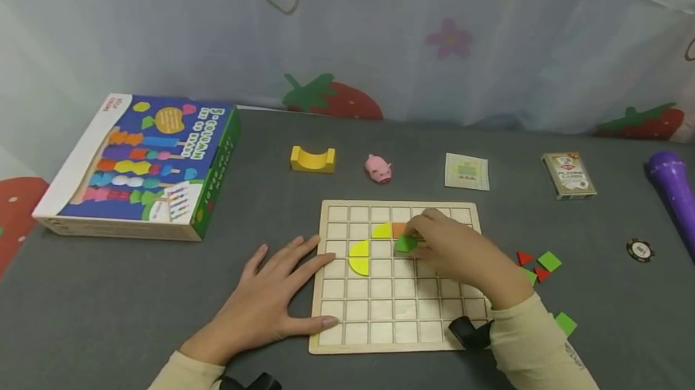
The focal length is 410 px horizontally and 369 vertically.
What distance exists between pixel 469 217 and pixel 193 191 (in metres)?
0.366

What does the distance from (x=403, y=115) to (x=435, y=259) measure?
355 mm

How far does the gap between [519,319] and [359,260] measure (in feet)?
0.738

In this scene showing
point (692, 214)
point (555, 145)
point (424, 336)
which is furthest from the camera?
point (555, 145)

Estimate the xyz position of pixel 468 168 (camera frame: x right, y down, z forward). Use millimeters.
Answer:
(192, -47, 628)

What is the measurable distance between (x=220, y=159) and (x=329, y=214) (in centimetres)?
17.3

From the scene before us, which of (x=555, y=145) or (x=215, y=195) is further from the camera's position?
(x=555, y=145)

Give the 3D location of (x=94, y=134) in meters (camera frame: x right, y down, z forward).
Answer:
(-0.326, -0.089, 0.593)

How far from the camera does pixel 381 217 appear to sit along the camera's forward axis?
58.0cm

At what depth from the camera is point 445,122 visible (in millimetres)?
714

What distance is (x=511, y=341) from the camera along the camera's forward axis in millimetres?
378

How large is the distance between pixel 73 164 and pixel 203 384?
34.9 cm

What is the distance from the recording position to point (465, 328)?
1.487 feet

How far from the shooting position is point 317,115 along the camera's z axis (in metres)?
0.709

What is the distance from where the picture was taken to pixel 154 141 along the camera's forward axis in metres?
0.588

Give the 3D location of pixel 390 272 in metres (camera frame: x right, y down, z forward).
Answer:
(0.057, 0.111, 0.531)

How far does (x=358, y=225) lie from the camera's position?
0.571 m

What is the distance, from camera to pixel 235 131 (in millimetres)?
647

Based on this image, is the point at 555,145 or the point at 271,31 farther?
the point at 555,145

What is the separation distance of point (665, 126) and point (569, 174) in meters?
0.251

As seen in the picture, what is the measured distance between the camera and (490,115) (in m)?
0.689

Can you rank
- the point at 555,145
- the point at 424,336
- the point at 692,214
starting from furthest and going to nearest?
the point at 555,145, the point at 692,214, the point at 424,336
